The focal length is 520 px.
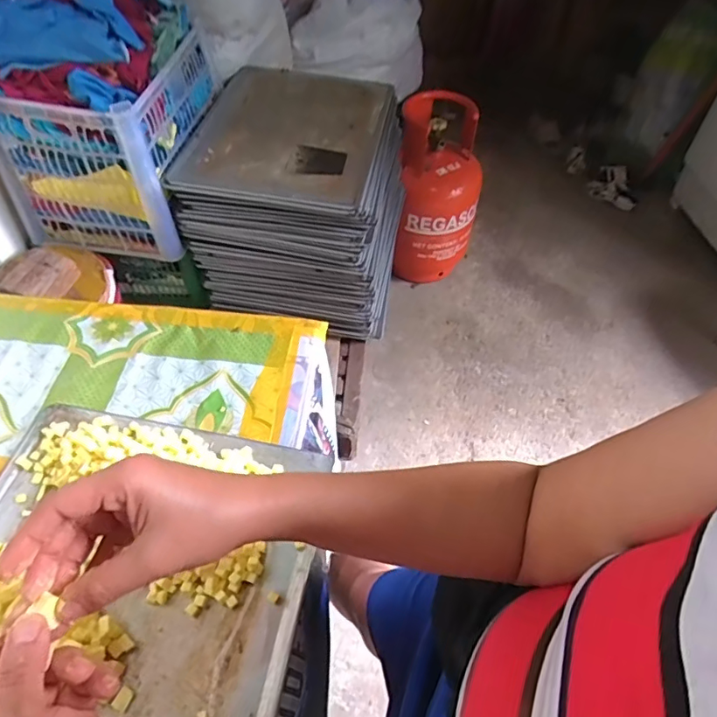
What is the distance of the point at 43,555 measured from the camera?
0.283 meters

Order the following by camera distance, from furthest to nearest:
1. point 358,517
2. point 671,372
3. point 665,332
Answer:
1. point 665,332
2. point 671,372
3. point 358,517

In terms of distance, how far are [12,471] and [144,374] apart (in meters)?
0.161

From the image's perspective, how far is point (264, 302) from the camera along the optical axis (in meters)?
1.001

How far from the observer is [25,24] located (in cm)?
75.3

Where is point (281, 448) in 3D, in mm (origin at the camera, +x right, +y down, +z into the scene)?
(-82, 96, 549)

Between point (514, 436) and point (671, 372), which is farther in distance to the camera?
point (671, 372)

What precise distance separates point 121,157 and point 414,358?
1.021m

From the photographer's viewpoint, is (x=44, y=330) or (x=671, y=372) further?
(x=671, y=372)

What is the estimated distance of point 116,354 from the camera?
62.2 cm

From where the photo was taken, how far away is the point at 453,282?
1795 mm

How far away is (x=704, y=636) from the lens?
0.209m

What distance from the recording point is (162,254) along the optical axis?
3.051 feet

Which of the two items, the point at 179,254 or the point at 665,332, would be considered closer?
the point at 179,254

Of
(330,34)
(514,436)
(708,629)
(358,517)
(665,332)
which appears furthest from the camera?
(665,332)

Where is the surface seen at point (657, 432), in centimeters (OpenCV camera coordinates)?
(17.6, 4.3, 30.4)

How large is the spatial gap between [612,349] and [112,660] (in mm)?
1618

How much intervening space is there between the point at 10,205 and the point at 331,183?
0.566 meters

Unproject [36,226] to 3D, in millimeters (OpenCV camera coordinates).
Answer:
(-580, -238, 932)

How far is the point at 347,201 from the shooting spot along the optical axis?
32.84 inches

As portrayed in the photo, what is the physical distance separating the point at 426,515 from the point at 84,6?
2.812 feet

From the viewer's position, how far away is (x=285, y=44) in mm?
1134

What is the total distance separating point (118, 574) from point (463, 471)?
0.231 m
